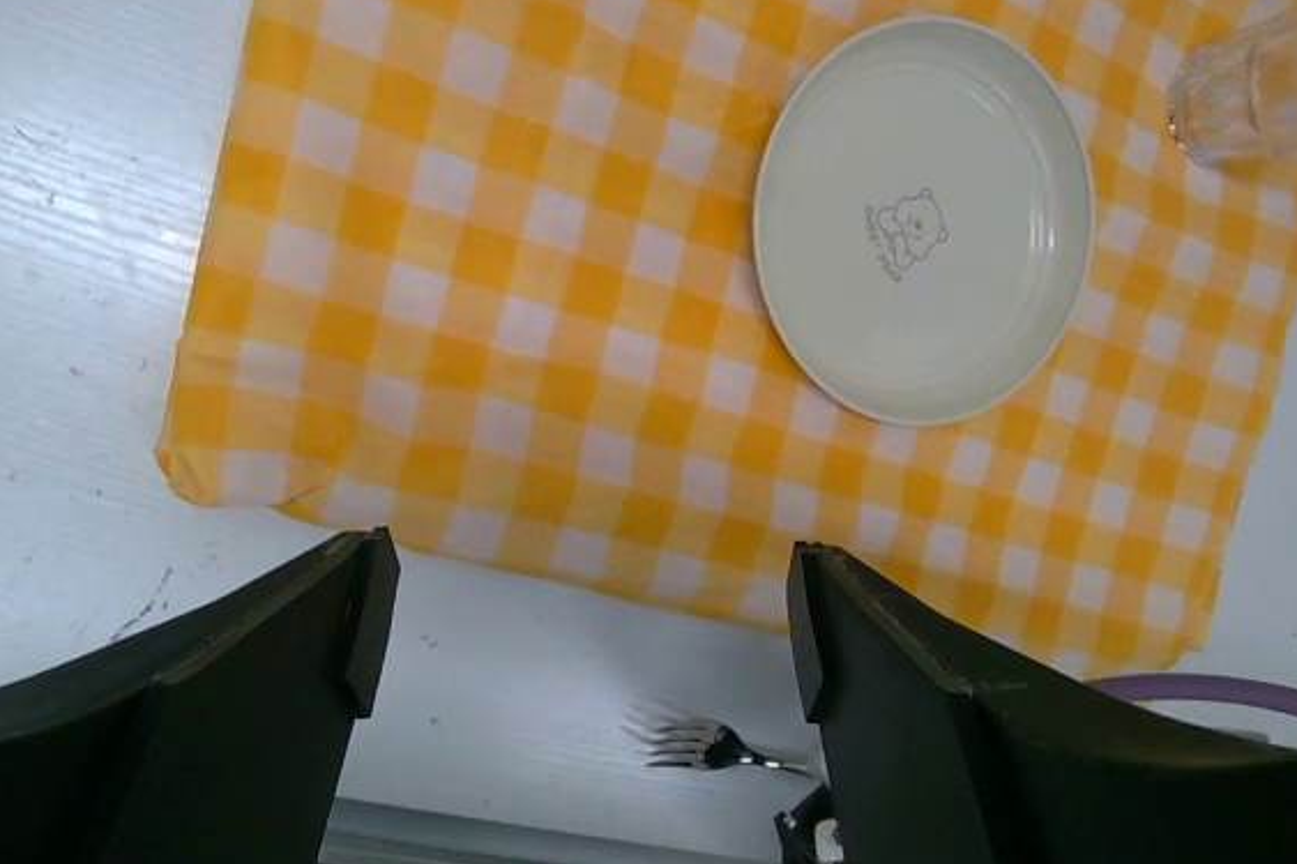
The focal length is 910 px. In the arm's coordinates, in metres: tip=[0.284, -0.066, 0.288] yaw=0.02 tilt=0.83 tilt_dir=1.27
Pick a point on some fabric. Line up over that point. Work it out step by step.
Fabric: pixel (480, 328)
Going straight down, the gripper lands at: (416, 433)
Error right in the image ≈ 0.030 m
Error up in the image ≈ 0.045 m
Image right, in the arm's axes = (cos(yaw), sin(yaw)) = (cos(0.02), sin(0.02)) = (1.000, 0.020)
Image up, in the arm's axes = (-sin(yaw), cos(yaw)) = (-0.020, 1.000)
Move = error right · image right + error up · image up = 0.030 · (1.000, 0.020) + 0.045 · (-0.020, 1.000) = (0.029, 0.046) m
New position = tip + move = (0.284, -0.066) + (0.029, 0.046) = (0.313, -0.020) m
Length of the move = √(0.029² + 0.046²) = 0.054 m
Lined up before the move (within 0.02 m)? 0.054 ≥ 0.02, so no
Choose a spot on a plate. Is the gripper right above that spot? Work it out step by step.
Plate: pixel (927, 178)
Going straight down, the gripper lands at: (416, 433)
Error right in the image ≈ 0.260 m
Error up in the image ≈ 0.125 m
Image right, in the arm's axes = (cos(yaw), sin(yaw)) = (cos(0.02), sin(0.02)) = (1.000, 0.020)
Image up, in the arm's axes = (-sin(yaw), cos(yaw)) = (-0.020, 1.000)
Move = error right · image right + error up · image up = 0.260 · (1.000, 0.020) + 0.125 · (-0.020, 1.000) = (0.258, 0.130) m
New position = tip + move = (0.284, -0.066) + (0.258, 0.130) = (0.542, 0.064) m
Length of the move = √(0.258² + 0.130²) = 0.289 m
Lined up (within 0.02 m)? 0.289 ≥ 0.02, so no
